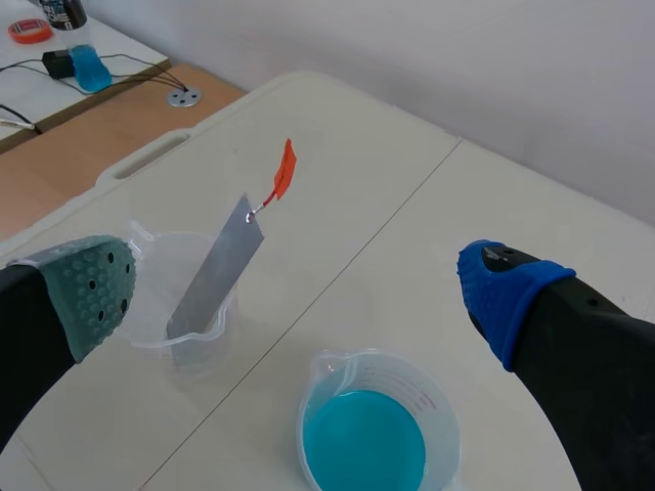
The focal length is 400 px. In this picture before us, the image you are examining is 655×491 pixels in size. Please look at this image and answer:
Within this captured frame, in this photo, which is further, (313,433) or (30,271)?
(313,433)

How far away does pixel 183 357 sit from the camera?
0.291m

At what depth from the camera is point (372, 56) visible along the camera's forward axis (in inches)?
26.41

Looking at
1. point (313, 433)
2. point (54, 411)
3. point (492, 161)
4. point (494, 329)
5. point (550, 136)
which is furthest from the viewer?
point (550, 136)

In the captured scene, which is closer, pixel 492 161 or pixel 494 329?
pixel 494 329

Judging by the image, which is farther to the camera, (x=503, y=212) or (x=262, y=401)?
(x=503, y=212)

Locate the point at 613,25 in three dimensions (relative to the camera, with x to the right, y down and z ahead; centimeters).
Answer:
(32.2, -25.2, 45.5)

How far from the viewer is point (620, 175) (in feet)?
1.824

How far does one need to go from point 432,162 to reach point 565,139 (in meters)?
0.239

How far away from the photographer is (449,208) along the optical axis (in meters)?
0.439

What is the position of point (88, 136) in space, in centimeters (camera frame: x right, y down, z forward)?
(-50.0, -21.8, 80.7)

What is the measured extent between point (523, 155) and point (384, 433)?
51.2 centimetres

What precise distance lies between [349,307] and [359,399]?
0.097 metres

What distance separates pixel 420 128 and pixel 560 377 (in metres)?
0.478

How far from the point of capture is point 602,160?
55.7cm

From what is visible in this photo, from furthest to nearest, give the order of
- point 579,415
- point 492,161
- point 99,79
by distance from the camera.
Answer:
1. point 99,79
2. point 492,161
3. point 579,415

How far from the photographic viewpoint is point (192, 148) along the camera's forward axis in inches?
18.59

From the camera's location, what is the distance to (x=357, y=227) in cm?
41.5

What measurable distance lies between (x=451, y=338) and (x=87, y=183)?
701mm

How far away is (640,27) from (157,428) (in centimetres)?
62.5

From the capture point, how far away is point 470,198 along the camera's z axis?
1.468 feet

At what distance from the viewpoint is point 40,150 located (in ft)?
2.540

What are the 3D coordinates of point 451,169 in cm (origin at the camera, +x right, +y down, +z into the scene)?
(14.0, -8.8, 47.5)
